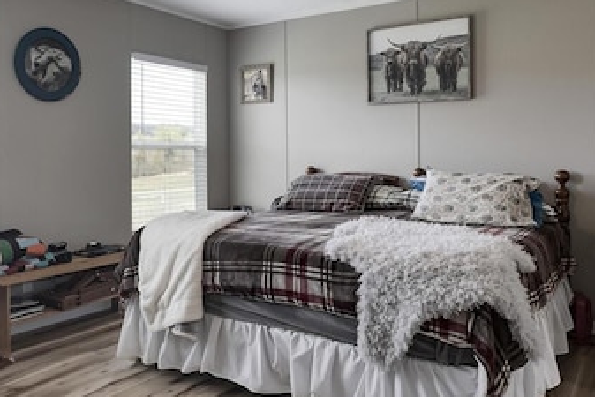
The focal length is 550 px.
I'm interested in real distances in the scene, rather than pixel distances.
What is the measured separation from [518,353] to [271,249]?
3.66 ft

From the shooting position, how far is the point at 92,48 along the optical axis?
4.08m

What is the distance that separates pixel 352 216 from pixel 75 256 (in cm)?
194

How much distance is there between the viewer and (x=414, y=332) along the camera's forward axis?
222 cm

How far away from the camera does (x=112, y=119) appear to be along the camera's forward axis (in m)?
4.29

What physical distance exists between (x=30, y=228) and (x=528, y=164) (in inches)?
139

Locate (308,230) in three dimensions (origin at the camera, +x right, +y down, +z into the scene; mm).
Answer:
(49, 165, 3104)

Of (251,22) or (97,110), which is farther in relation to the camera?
(251,22)

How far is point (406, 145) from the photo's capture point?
14.9 ft

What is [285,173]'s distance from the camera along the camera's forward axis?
520 centimetres

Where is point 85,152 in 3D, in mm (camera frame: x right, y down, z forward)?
(-1623, -354, 4099)

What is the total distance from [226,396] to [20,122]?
7.41 ft

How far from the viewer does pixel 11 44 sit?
138 inches

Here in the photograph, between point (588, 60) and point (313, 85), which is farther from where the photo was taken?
point (313, 85)

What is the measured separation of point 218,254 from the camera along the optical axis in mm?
2869

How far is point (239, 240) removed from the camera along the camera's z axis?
2852 millimetres

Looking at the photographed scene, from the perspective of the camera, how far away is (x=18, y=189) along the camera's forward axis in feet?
11.9

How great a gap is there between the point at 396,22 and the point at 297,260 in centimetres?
271

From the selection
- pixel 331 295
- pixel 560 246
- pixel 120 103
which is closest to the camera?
pixel 331 295

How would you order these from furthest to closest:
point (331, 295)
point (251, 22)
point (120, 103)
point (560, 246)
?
point (251, 22) > point (120, 103) > point (560, 246) > point (331, 295)

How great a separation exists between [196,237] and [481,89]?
2527 mm

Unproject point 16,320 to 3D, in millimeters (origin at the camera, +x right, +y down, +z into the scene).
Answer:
(-1767, 758, 3430)

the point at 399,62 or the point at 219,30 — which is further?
the point at 219,30
